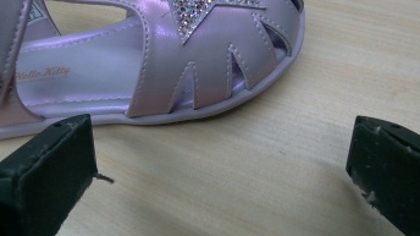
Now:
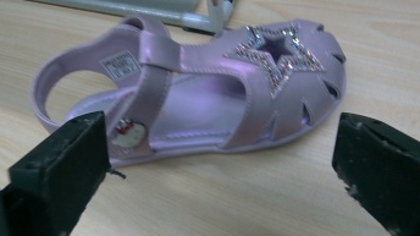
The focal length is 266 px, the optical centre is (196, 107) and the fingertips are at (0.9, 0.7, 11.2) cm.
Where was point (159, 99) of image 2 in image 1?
[13, 34]
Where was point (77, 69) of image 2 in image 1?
out of view
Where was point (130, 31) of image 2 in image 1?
out of view
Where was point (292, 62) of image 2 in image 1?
out of view
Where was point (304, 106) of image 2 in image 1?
[233, 59]
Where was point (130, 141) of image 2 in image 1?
out of view
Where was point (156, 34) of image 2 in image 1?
out of view
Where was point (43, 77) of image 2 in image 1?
out of view
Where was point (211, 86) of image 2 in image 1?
[131, 40]
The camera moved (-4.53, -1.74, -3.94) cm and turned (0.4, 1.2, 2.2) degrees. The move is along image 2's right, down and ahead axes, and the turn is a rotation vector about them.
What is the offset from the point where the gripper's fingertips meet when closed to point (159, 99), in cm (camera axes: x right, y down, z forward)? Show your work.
In image 1: (13, 34)
Lens distortion: small
Without the rotation = (13, 34) rotated by (-0.4, -1.2, -2.2) degrees = (2, 42)
Shift in x = 2 - 159 = -157 px
Pixels from centre = 2 - 196 = -194 px
Depth = (focal length * move right - pixels from centre * move ahead) / shift = (266 * (-4.53) - (-194) * (-3.94)) / (-157) = (-1204.98 - 764.36) / (-157) = -1969.34 / (-157) = 12.5 cm
Right of the camera = (x - centre x) * depth / focal length = (159 - 196) * 12.5 / 266 = -1.7 cm
Down from the camera = (y - centre y) * depth / focal length = (99 - 107) * 12.5 / 266 = -0.4 cm
Offset = (right, down, depth) - fingertips = (-1.7, -0.4, 12.5) - (0.9, 0.7, 11.2) = (-2.6, -1.1, 1.3) cm
Between the fingers? no
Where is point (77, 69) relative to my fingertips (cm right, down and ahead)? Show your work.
In image 1: out of view, so can't triangulate
Depth: about 15.7 cm
Right of the camera = (x - centre x) * depth / focal length = (77 - 196) * 15.7 / 266 = -7.0 cm
Down from the camera = (y - centre y) * depth / focal length = (69 - 107) * 15.7 / 266 = -2.2 cm
Offset = (right, down, depth) - fingertips = (-7.0, -2.2, 15.7) - (0.9, 0.7, 11.2) = (-7.9, -2.9, 4.5) cm
Between the fingers? no
